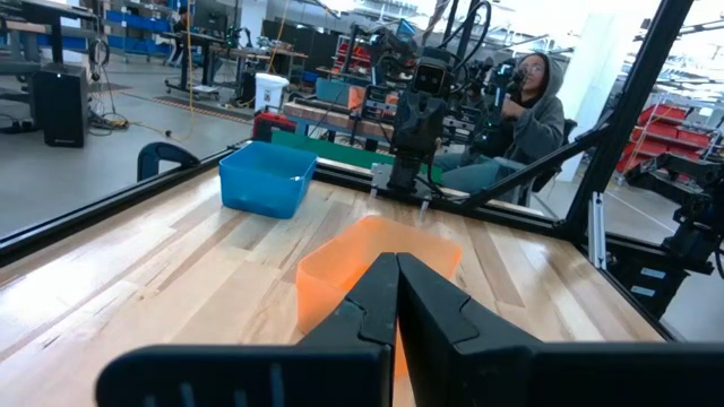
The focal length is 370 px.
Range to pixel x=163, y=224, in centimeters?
approximately 47.2 centimeters
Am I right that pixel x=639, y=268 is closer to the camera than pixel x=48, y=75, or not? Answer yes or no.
yes
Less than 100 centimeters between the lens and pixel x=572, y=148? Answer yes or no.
yes
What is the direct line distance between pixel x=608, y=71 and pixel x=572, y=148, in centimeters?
approximately 460.5 centimeters
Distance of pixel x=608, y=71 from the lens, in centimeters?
approximately 427.8 centimeters
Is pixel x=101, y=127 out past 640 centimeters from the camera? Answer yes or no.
no
